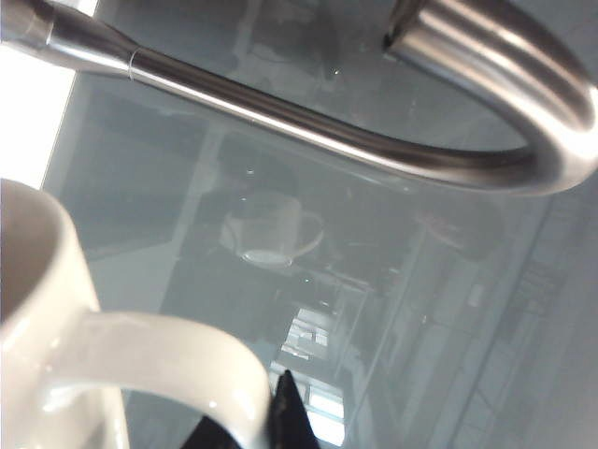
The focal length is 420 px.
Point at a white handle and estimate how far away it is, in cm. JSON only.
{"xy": [188, 362], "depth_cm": 7.5}
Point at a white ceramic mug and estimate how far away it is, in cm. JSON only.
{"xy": [69, 354], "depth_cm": 7.3}
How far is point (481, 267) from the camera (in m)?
0.358
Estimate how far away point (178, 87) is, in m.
0.287
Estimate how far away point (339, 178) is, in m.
0.356
